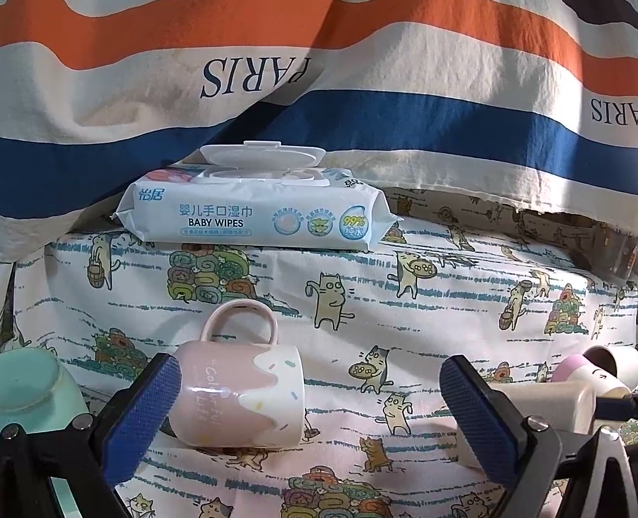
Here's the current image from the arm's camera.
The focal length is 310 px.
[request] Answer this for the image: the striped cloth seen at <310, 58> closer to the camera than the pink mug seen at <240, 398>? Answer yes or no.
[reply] no
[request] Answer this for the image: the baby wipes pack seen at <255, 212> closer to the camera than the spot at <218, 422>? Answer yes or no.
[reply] no
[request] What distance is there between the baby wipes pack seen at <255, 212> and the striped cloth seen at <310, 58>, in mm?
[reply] approx. 180 mm
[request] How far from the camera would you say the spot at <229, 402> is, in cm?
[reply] approx. 17.3 cm
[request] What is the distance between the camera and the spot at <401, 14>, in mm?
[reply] approx. 219 mm
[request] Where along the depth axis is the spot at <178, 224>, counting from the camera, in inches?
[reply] approx. 8.1 in
